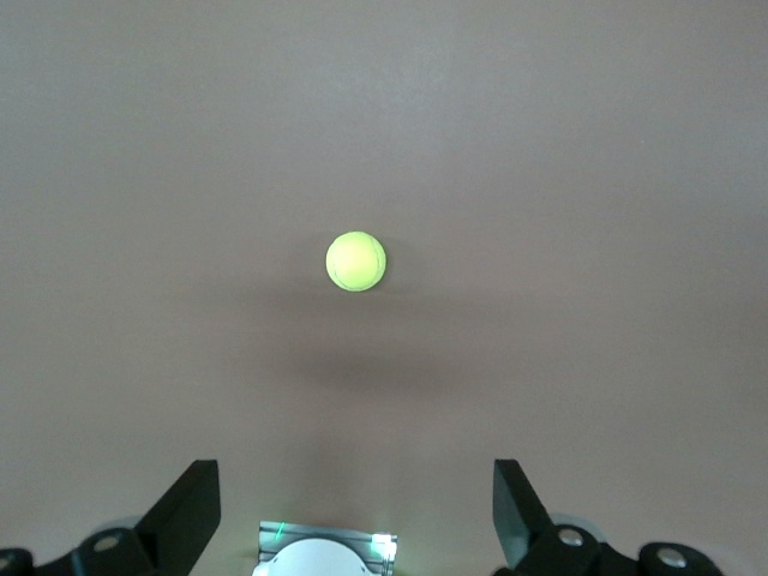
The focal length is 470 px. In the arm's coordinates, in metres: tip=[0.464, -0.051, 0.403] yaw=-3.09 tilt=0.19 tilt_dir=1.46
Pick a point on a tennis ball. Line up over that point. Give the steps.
Tennis ball: pixel (355, 258)
Where the gripper would land: (389, 252)
Offset right in the image: about -0.035 m
Offset up in the image: about 0.003 m
Image right, in the arm's axes = (cos(yaw), sin(yaw)) = (cos(-3.09), sin(-3.09)) = (-0.999, -0.052)
Image up, in the arm's axes = (-sin(yaw), cos(yaw)) = (0.052, -0.999)
Move = offset right * image right + offset up * image up = -0.035 * (-0.999, -0.052) + 0.003 * (0.052, -0.999) = (0.035, -0.001) m
Goal = tip + move = (0.464, -0.051) + (0.035, -0.001) = (0.499, -0.052) m
Distance to move = sqrt(0.035^2 + (-0.001)^2) = 0.035 m
Lined up before the move (within 0.02 m)? 0.035 >= 0.02, so no
